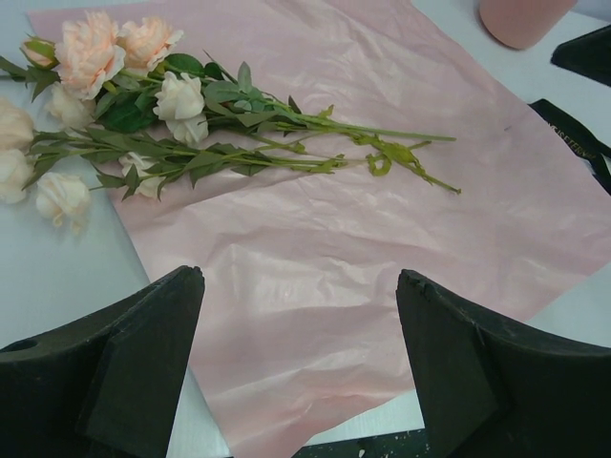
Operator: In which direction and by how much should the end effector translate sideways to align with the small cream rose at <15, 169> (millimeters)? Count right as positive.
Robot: -225
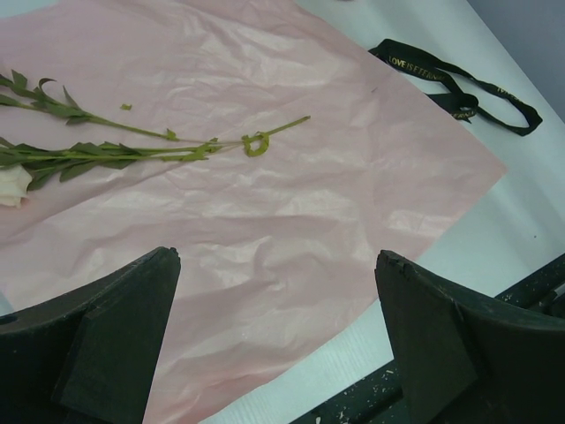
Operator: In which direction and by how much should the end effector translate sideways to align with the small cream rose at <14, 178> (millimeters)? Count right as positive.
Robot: -245
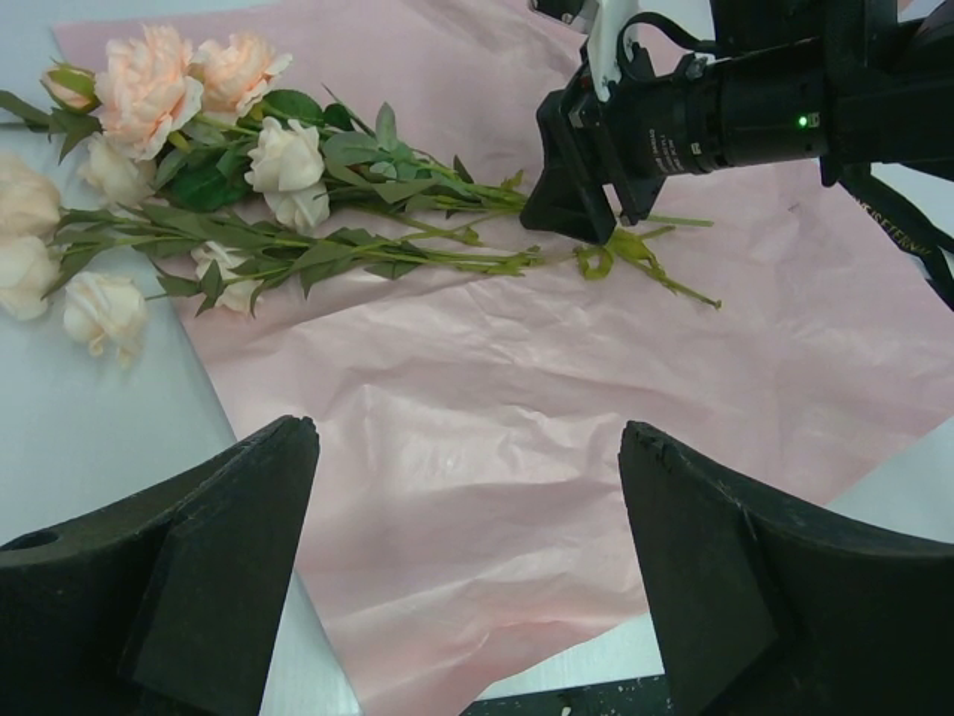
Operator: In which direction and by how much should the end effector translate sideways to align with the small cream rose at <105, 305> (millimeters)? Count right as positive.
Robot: -177
